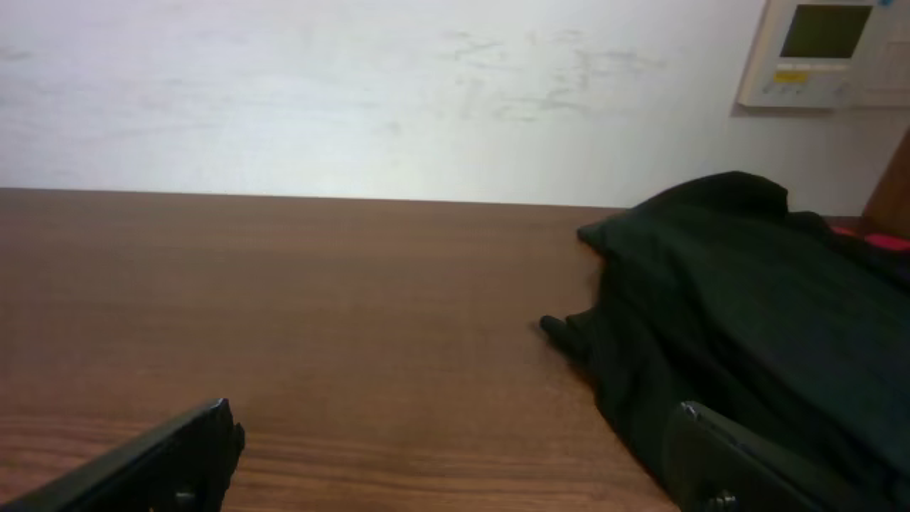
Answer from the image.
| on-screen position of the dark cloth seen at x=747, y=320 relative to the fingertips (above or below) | above |
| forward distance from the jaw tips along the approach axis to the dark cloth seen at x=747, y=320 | 245 mm |
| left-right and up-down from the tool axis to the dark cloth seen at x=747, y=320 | right 238 mm / down 131 mm |
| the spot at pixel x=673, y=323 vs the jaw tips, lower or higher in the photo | higher |
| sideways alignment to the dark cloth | right 238 mm |
